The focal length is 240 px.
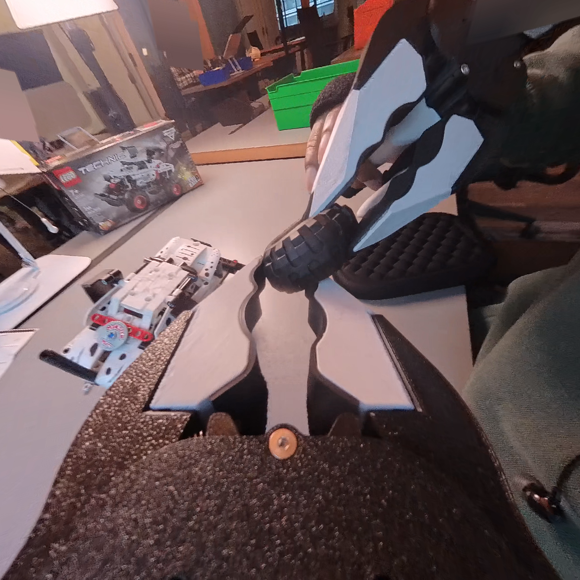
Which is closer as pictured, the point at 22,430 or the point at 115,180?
the point at 22,430

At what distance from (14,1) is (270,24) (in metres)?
5.200

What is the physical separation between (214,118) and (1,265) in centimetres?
230.2

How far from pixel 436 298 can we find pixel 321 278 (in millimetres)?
206

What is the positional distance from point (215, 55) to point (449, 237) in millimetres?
4581

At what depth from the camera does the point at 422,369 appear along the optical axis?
0.074m

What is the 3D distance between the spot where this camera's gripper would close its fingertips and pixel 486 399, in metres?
0.162

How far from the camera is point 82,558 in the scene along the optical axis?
38mm

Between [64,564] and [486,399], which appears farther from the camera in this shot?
[486,399]

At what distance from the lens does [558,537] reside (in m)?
0.112

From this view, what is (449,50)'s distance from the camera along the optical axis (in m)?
0.122

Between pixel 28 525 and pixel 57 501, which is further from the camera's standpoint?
pixel 28 525

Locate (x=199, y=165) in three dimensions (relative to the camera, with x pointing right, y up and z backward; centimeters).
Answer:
(-28.0, 38.5, -75.2)

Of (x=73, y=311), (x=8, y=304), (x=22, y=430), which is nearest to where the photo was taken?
(x=22, y=430)

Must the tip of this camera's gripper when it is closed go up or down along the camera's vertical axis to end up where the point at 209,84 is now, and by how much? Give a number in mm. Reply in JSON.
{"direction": "up", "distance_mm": 2194}

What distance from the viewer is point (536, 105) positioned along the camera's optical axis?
0.213m

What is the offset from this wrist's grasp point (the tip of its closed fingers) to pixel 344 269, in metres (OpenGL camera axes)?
(0.065, 0.011, -0.141)

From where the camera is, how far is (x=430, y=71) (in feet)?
0.424

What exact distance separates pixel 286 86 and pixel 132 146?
40.4 cm

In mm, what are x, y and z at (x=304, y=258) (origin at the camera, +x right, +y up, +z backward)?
(6, 14, -106)

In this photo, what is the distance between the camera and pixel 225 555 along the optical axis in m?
0.038

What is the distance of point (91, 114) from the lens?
5.353 feet

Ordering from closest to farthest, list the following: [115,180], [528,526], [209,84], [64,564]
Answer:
[64,564] < [528,526] < [115,180] < [209,84]

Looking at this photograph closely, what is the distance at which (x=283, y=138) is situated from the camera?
0.655 meters

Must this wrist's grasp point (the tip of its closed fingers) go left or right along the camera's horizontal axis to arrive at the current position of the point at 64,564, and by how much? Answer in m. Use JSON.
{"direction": "left", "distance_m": 0.035}

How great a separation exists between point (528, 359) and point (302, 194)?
425 mm

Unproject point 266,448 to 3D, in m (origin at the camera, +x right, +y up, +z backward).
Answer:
(-0.005, -0.033, -0.051)
